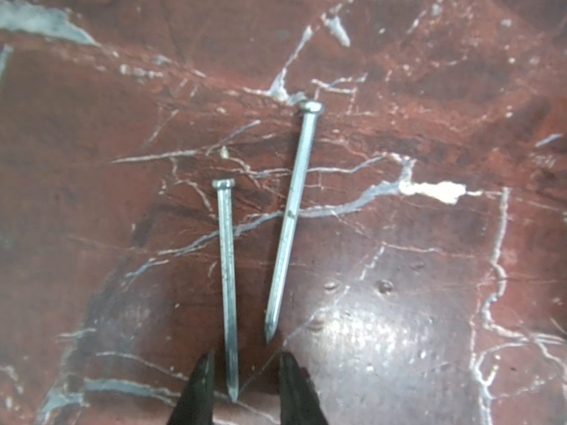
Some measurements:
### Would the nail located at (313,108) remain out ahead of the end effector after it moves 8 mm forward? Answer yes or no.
yes

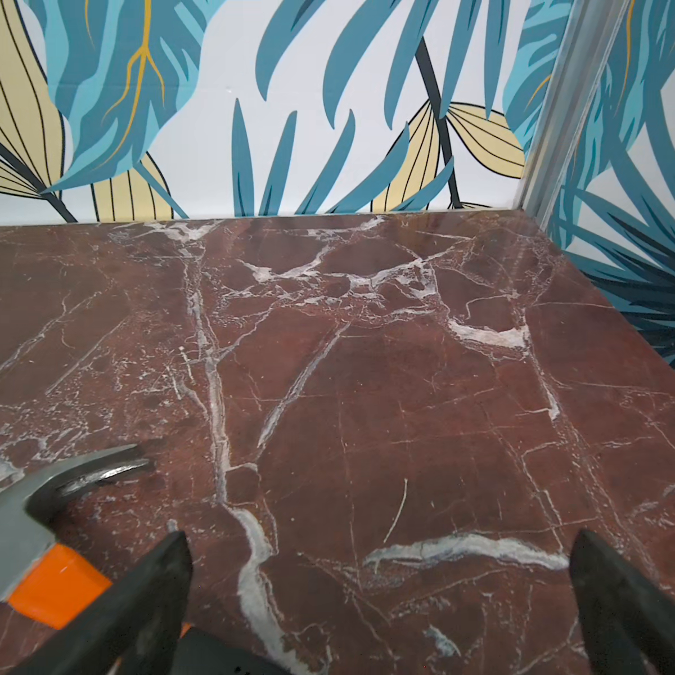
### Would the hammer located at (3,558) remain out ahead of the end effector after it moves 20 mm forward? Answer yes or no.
yes

